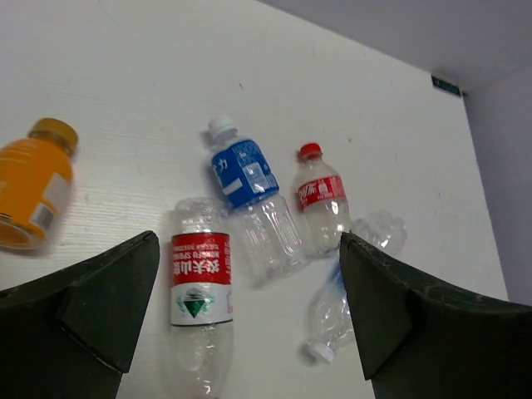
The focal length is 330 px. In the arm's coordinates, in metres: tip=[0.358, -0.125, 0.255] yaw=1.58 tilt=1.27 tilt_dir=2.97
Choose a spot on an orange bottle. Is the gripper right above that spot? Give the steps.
Orange bottle: at (36, 168)
Going straight down, the gripper lands at: (143, 282)
Gap right in the picture ≈ -0.109 m
Gap up in the picture ≈ 0.084 m
Picture right, in the arm's axes = (cos(yaw), sin(yaw)) = (cos(1.58), sin(1.58)) = (-0.009, 1.000)
Picture up, in the arm's axes = (-sin(yaw), cos(yaw)) = (-1.000, -0.009)
Move = gap right × picture right + gap up × picture up = -0.109 × (-0.009, 1.000) + 0.084 × (-1.000, -0.009) = (-0.083, -0.110) m
New position = tip + move = (0.358, -0.125) + (-0.083, -0.110) = (0.275, -0.235) m
Distance to move = √((-0.083)² + (-0.110)²) = 0.138 m
Lined up (within 0.02 m)? 0.138 ≥ 0.02, so no
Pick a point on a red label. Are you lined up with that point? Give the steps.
Red label: at (312, 191)
Going straight down, the gripper lands at: (143, 282)
Gap right in the picture ≈ 0.195 m
Gap up in the picture ≈ 0.124 m
Picture right, in the arm's axes = (cos(yaw), sin(yaw)) = (cos(1.58), sin(1.58)) = (-0.009, 1.000)
Picture up, in the arm's axes = (-sin(yaw), cos(yaw)) = (-1.000, -0.009)
Move = gap right × picture right + gap up × picture up = 0.195 × (-0.009, 1.000) + 0.124 × (-1.000, -0.009) = (-0.126, 0.194) m
New position = tip + move = (0.358, -0.125) + (-0.126, 0.194) = (0.232, 0.069) m
Distance to move = √((-0.126)² + 0.194²) = 0.231 m
Lined up (within 0.02 m)? 0.231 ≥ 0.02, so no
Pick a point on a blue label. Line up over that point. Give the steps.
Blue label: at (246, 179)
Going straight down, the gripper lands at: (143, 282)
Gap right in the picture ≈ 0.089 m
Gap up in the picture ≈ 0.114 m
Picture right, in the arm's axes = (cos(yaw), sin(yaw)) = (cos(1.58), sin(1.58)) = (-0.009, 1.000)
Picture up, in the arm's axes = (-sin(yaw), cos(yaw)) = (-1.000, -0.009)
Move = gap right × picture right + gap up × picture up = 0.089 × (-0.009, 1.000) + 0.114 × (-1.000, -0.009) = (-0.115, 0.088) m
New position = tip + move = (0.358, -0.125) + (-0.115, 0.088) = (0.243, -0.037) m
Distance to move = √((-0.115)² + 0.088²) = 0.145 m
Lined up before moving (within 0.02 m)? 0.145 ≥ 0.02, so no
